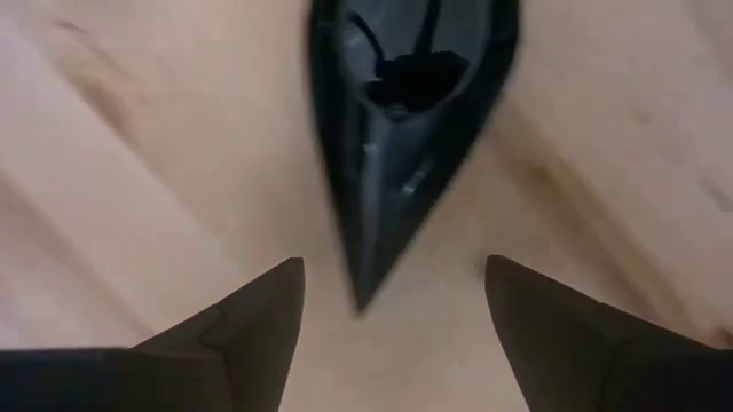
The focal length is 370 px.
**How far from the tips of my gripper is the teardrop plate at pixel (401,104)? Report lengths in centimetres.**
4.8 cm

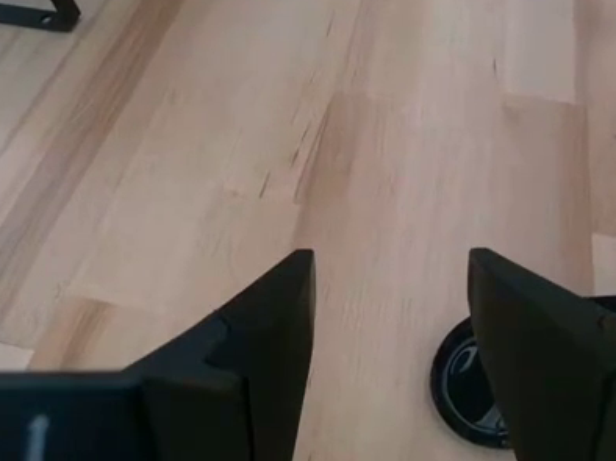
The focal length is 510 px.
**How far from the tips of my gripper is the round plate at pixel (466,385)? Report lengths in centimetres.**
11.3 cm

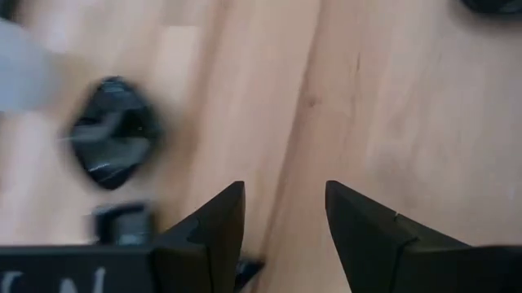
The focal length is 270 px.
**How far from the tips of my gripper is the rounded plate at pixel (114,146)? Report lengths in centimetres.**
15.2 cm

